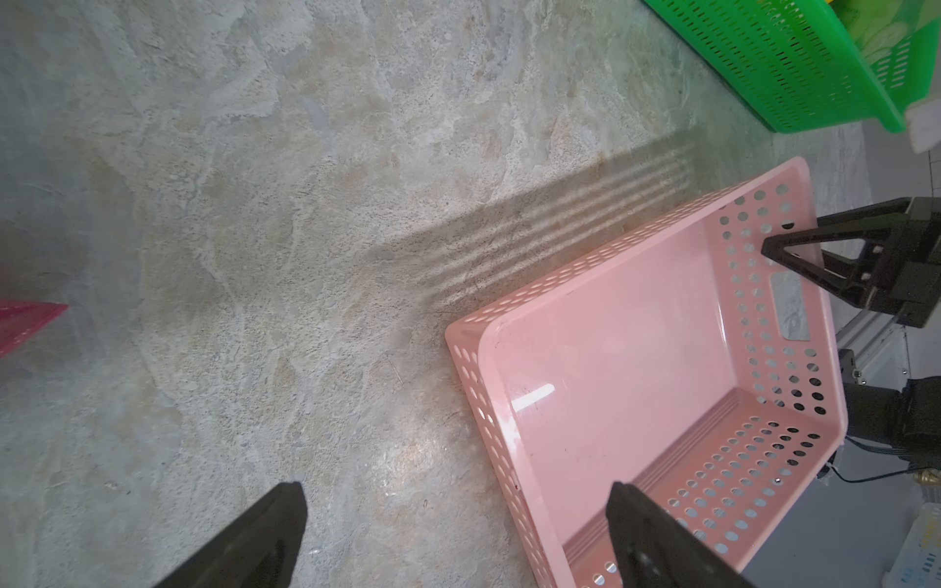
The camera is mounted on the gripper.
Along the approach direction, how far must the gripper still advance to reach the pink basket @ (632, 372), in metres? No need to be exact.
0.19 metres

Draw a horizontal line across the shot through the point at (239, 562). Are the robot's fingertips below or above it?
above

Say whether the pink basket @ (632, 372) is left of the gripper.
nope

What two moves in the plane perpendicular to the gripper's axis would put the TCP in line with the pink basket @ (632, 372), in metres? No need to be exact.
0.16 metres to the right / 0.10 metres down

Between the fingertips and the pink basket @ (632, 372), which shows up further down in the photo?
the fingertips

